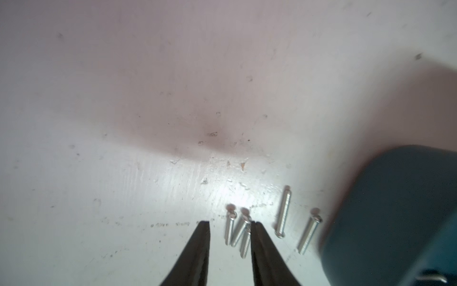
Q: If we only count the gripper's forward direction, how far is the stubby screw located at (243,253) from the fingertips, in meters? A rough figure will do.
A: 0.03 m
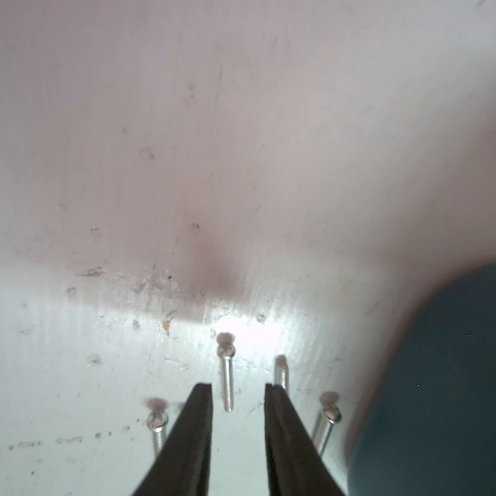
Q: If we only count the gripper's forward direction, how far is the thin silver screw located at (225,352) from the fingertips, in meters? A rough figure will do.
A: 0.03 m
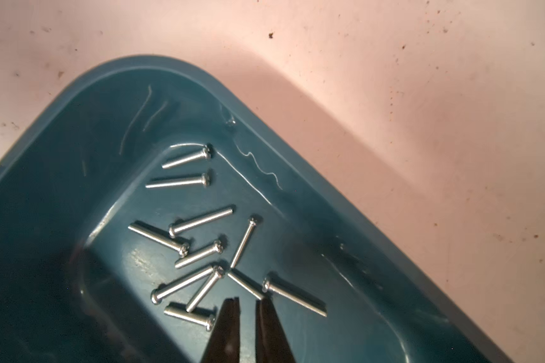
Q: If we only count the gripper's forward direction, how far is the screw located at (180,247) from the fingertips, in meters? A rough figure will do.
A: 0.05 m
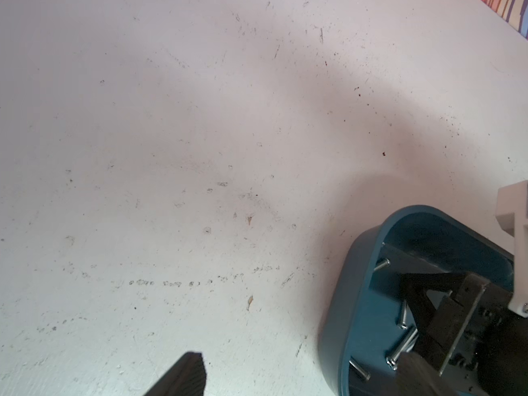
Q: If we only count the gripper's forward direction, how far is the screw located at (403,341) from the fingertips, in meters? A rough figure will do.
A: 0.12 m
